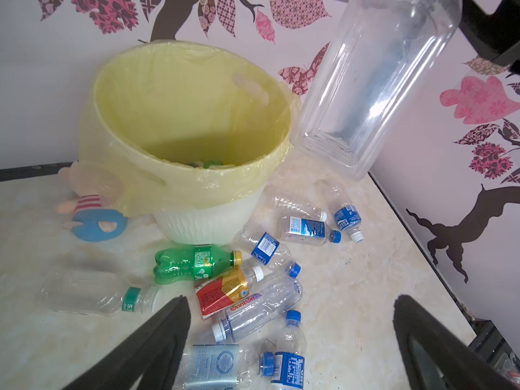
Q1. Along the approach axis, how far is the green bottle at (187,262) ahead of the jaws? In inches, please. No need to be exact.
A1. 10 in

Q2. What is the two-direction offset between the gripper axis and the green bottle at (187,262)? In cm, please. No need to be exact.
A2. left by 19 cm, down by 22 cm

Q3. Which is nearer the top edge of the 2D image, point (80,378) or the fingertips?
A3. the fingertips

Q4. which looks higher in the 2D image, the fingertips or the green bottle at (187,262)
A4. the green bottle at (187,262)

